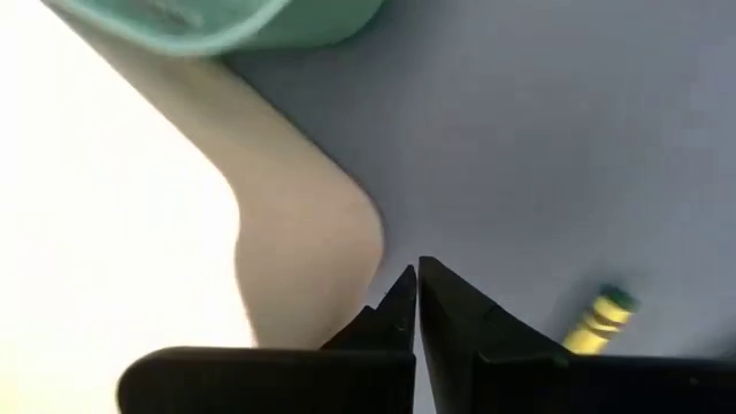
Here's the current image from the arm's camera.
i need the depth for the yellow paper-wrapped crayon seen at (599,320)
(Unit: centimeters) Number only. 11.1
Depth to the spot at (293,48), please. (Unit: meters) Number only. 0.122
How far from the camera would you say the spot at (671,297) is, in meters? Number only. 0.110
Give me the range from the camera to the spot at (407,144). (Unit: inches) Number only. 4.7
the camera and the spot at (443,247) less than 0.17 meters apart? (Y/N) Y
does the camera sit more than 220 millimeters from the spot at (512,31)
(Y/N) N
